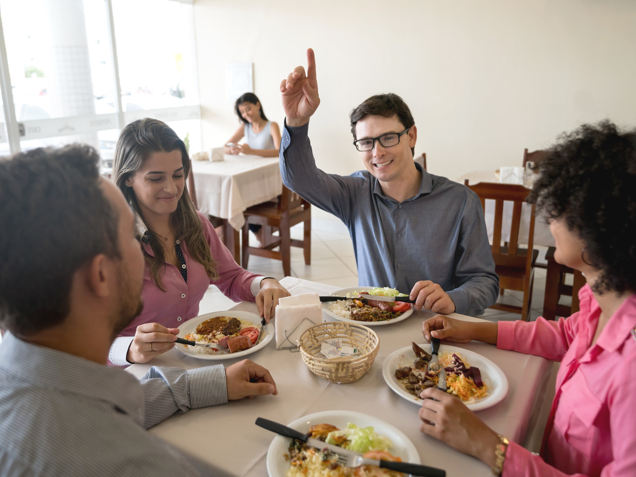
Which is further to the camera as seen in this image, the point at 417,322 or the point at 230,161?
the point at 230,161

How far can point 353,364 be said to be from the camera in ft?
3.40

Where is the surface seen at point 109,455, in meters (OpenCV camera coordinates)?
(-0.28, 0.29, 0.62)

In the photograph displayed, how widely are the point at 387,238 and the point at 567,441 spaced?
3.25 feet

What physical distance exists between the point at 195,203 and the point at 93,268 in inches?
114

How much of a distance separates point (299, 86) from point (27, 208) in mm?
1159

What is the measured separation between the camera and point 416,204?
1747 mm

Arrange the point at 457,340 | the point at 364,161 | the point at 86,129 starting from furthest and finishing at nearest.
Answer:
the point at 86,129 → the point at 364,161 → the point at 457,340

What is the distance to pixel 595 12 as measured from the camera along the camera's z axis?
153 inches

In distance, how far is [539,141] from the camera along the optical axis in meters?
4.29

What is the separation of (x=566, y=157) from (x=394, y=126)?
0.88m

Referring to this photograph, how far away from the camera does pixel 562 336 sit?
1205 mm

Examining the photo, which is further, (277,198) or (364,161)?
(277,198)

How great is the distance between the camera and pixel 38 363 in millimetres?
647

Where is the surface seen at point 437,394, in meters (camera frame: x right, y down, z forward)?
(0.24, 0.31, 0.93)

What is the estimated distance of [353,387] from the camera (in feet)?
3.50

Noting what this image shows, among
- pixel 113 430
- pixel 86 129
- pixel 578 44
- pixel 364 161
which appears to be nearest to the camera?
pixel 113 430

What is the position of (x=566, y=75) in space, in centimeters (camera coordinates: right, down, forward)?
(219, -144, 408)

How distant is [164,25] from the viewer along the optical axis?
5734 millimetres

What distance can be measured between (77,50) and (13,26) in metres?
0.59

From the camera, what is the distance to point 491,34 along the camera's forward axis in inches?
168

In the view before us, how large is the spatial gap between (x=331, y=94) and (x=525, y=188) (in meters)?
3.02

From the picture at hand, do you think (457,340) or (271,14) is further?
(271,14)
